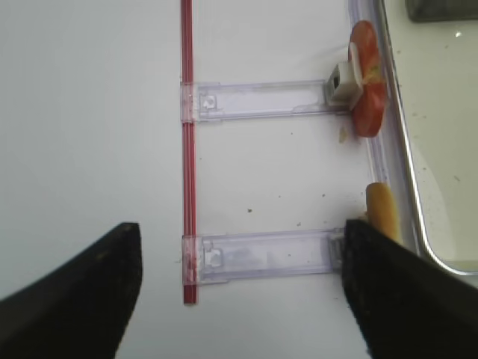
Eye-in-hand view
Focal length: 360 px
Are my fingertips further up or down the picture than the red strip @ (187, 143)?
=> Down
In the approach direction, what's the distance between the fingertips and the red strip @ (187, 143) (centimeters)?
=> ~21.1 centimeters
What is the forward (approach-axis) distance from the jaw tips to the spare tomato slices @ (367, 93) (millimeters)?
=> ~176 millimeters
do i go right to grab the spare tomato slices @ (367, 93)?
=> Yes
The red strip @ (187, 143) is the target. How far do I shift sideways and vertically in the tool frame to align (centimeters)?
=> Left 4.6 centimeters and down 3.4 centimeters
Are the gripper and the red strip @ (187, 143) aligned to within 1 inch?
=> No
